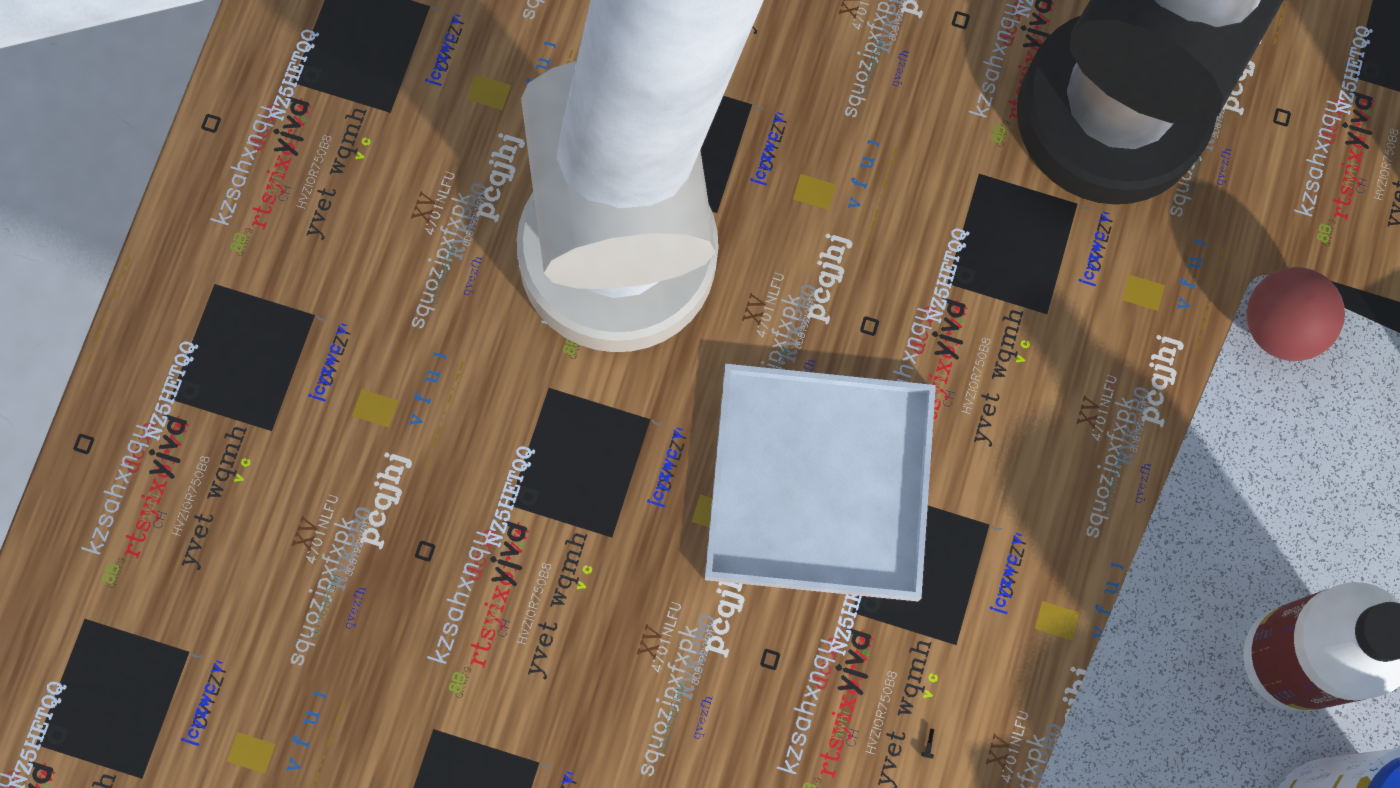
### If you stretched a string from the point at (901, 403) straight to the ball at (1295, 314), how long would it be in m? Answer in a sentence.
The estimated distance from the ball at (1295, 314) to the point at (901, 403) is 0.237 metres.

### depth of the tray at (821, 483)
(Unit: m) Answer in a sentence.
From the viewpoint of this photo, the tray at (821, 483) is 1.144 metres away.

### Figure out whether the point at (1081, 138) or the point at (572, 255) is nearer the camera. Answer in a sentence.
Of the point at (572, 255) and the point at (1081, 138), the one in front from the camera's view is the point at (572, 255).

### What depth would a depth sensor at the camera report for the ball at (1295, 314) in m? Answer in a sentence.
The ball at (1295, 314) sits 1.127 metres from the camera.

### I'd like to know how much farther the point at (901, 403) is than the point at (565, 90) from where the camera is. (Unit: m) Answer in a sentence.
The depth gap between the point at (565, 90) and the farther point at (901, 403) is 0.160 metres.

### Say the depth of the point at (1056, 70). (Unit: m) Answer in a sentence.
From where the picture was taken, the point at (1056, 70) is about 1.179 metres away.

### Checking: how far is the bottle at (1326, 648) from my camera right now in m? Answer in a sentence.
The bottle at (1326, 648) appears at a camera distance of 1.022 metres.

### If I'm looking through this camera, how far away is the point at (543, 59) in m? Answer in a sentence.
Measured from the camera, the point at (543, 59) is 1.204 metres away.

